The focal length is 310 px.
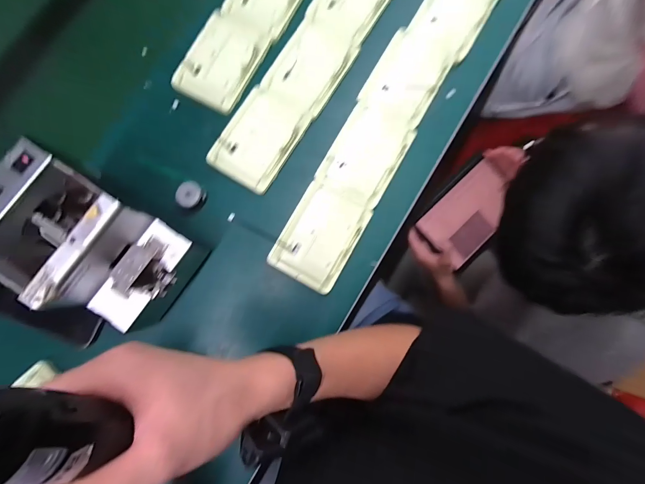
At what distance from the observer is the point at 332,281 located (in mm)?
433

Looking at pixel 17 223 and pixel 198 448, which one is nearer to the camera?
pixel 198 448

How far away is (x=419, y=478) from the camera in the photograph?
10.76 inches

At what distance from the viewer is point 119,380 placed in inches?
6.89

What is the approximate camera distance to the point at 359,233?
0.44 m

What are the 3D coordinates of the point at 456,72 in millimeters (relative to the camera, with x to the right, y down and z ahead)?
(204, -258, 477)

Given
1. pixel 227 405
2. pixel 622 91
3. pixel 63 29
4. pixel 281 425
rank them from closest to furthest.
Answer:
pixel 227 405 → pixel 281 425 → pixel 63 29 → pixel 622 91

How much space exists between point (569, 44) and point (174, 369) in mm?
892

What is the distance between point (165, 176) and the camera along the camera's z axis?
43.6 centimetres

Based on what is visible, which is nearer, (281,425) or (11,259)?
(281,425)

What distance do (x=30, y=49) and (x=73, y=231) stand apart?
1.417ft

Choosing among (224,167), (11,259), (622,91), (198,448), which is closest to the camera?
(198,448)

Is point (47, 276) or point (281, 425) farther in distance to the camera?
point (47, 276)

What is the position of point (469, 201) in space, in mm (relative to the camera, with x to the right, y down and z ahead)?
(342, -95, 732)

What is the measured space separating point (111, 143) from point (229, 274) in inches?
10.02

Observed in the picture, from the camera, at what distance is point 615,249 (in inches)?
12.27

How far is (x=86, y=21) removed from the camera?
52.8 cm

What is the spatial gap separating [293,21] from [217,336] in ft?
1.57

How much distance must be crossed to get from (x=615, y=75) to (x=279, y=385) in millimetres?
842

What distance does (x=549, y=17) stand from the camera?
26.14 inches

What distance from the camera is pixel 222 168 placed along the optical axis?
1.462 feet

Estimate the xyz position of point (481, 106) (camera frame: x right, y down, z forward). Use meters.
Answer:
(0.429, -0.368, 0.849)

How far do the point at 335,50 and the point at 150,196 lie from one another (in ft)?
1.13
